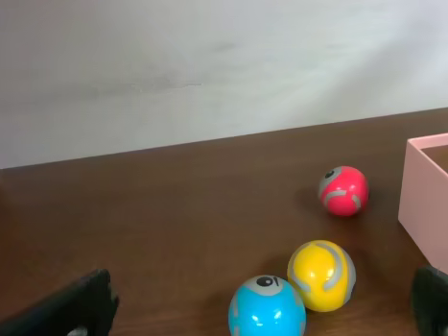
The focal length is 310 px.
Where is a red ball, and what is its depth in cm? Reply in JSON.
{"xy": [344, 190], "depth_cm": 34.8}
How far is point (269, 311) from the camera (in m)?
0.218
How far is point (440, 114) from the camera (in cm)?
59.1
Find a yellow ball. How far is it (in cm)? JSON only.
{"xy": [320, 265], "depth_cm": 25.0}
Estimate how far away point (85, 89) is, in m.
0.568
